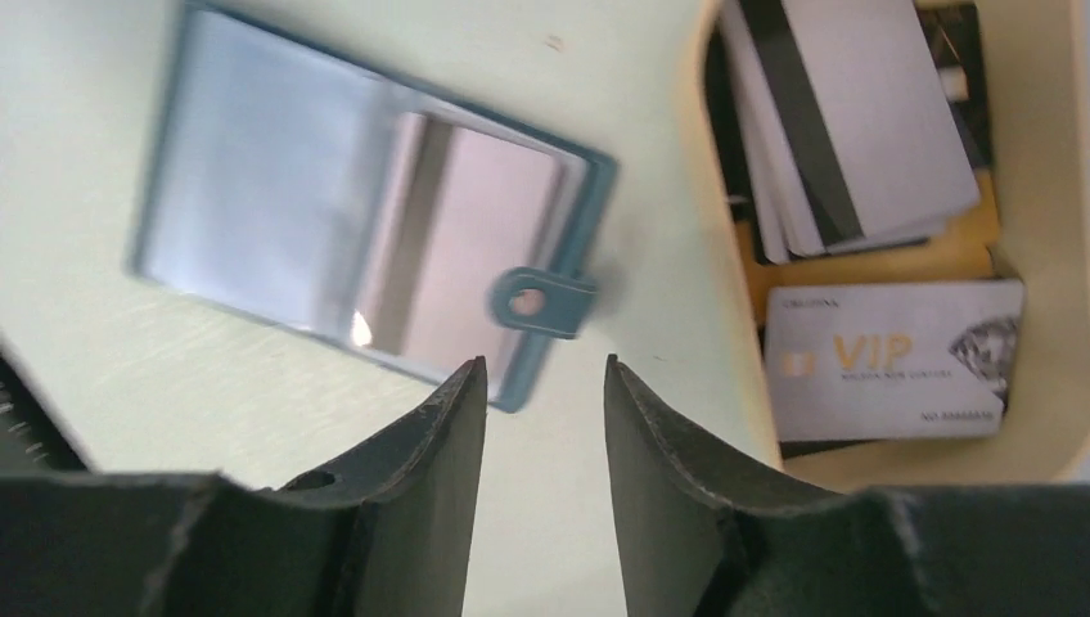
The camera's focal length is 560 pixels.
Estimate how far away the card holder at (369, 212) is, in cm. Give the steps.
True span ≈ 16.8 cm
Opposite edges: (161, 136), (594, 293)
Apparent span = sqrt((594 - 161)^2 + (293 - 136)^2) = 461 px
Distance from the camera = focal length * true span / apparent span = 560 * 16.8 / 461 = 20.4 cm
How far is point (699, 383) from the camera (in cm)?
21.7
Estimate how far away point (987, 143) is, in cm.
17.2
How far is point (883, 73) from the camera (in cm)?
16.7
